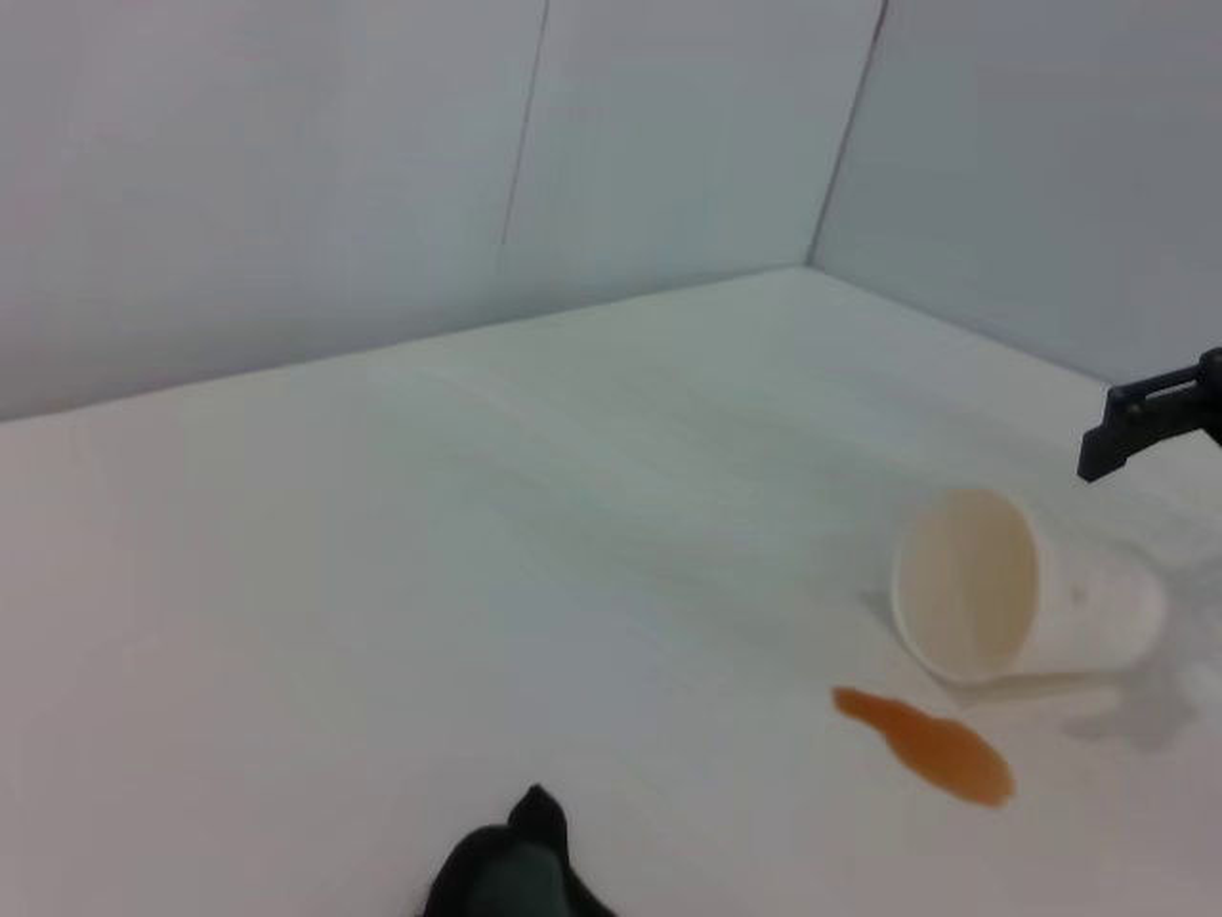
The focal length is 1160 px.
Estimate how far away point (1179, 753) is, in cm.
42.7
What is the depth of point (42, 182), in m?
0.428
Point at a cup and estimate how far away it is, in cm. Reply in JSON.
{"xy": [1003, 591], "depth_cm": 41.6}
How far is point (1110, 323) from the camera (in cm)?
82.6
